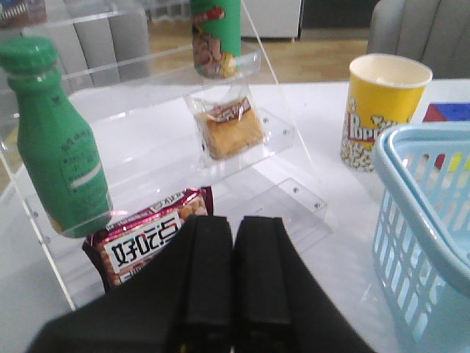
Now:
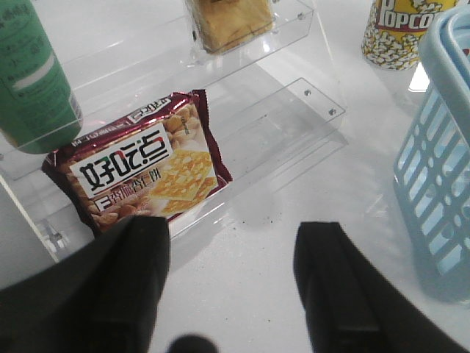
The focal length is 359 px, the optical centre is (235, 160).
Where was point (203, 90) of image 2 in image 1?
[209, 187]
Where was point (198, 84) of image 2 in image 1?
[205, 182]
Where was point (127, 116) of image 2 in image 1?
[149, 207]
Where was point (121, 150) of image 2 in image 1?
[144, 233]
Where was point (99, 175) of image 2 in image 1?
[125, 253]
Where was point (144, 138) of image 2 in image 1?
[162, 224]
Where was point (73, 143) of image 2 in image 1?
[107, 228]
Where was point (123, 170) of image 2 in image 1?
[144, 249]
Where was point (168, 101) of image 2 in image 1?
[182, 195]
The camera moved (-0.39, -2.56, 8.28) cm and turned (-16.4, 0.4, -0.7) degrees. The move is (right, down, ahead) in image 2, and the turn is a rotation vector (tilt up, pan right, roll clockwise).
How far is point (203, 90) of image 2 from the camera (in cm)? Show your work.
Same point in image 1: (209, 187)
Lens distortion: small
With the camera's turn undone = (209, 187) rotated by (16.4, -0.4, 0.7) degrees = (206, 83)
Disparity in y = 83 − 90 = -7 px, too small to triangulate
Estimated depth ≈ 32.3 cm
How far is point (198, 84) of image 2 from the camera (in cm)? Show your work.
Same point in image 1: (205, 182)
Lens distortion: small
With the camera's turn undone = (205, 182) rotated by (16.4, -0.4, 0.7) degrees = (202, 77)
Disparity in y = 77 − 84 = -7 px, too small to triangulate
Estimated depth ≈ 35.7 cm
